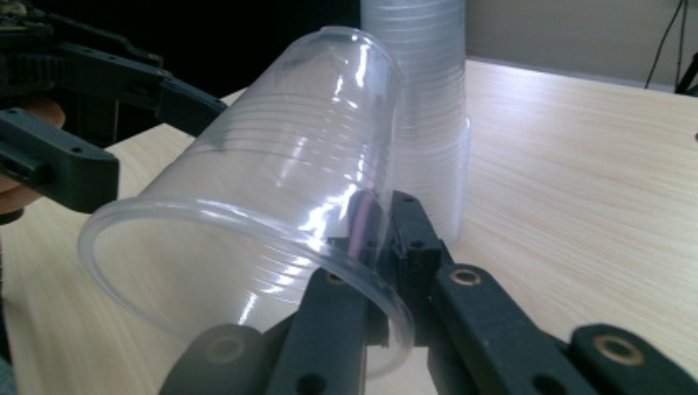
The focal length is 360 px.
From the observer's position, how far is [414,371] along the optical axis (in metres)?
0.196

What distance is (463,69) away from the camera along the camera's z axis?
0.626 feet

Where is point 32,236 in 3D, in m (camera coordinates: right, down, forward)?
(-0.299, 0.037, 0.336)

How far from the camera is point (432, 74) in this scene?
0.594 feet

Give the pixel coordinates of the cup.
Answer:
(272, 188)

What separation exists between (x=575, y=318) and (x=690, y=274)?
8.4 cm

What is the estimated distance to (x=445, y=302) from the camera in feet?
0.216

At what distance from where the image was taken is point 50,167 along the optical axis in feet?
0.372

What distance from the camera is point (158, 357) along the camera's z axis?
0.221 meters

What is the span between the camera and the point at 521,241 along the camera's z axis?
25.7 cm

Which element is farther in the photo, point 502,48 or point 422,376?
point 502,48

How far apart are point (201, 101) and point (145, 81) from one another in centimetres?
2.9

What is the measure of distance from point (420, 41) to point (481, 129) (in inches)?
9.26

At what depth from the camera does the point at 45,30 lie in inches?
6.24

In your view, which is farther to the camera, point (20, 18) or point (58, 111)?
point (58, 111)

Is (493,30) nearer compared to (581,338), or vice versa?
(581,338)

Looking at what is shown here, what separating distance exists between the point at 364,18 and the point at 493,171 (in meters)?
0.199

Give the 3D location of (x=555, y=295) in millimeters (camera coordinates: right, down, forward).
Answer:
(128, 61, 220)
